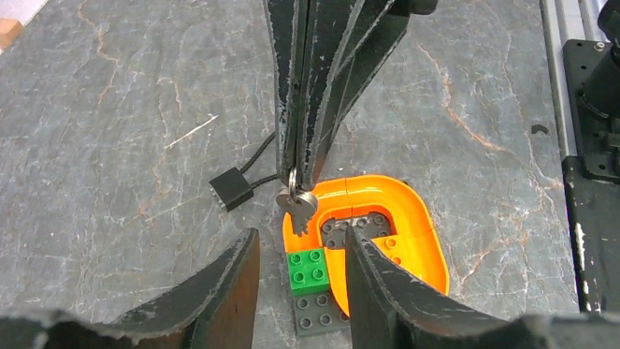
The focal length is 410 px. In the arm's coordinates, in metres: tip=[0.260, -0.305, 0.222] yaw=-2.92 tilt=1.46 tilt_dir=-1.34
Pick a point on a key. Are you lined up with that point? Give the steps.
Key: pixel (301, 208)
Spot straight below the gripper: (301, 237)
Error right in the picture ~ 0.001 m
Error up in the picture ~ 0.006 m
Picture right, in the arm's axes = (cos(yaw), sin(yaw)) = (cos(-2.92), sin(-2.92)) = (-0.976, -0.220)
Picture up, in the arm's axes = (-sin(yaw), cos(yaw)) = (0.220, -0.976)
Move = error right * picture right + error up * picture up = 0.001 * (-0.976, -0.220) + 0.006 * (0.220, -0.976) = (0.000, -0.006) m
Target = tip + move = (0.260, -0.305) + (0.000, -0.006) = (0.260, -0.311) m
Length of the move = sqrt(0.000**2 + (-0.006)**2) = 0.006 m
Lined up (within 0.02 m)? 0.006 < 0.02, so yes
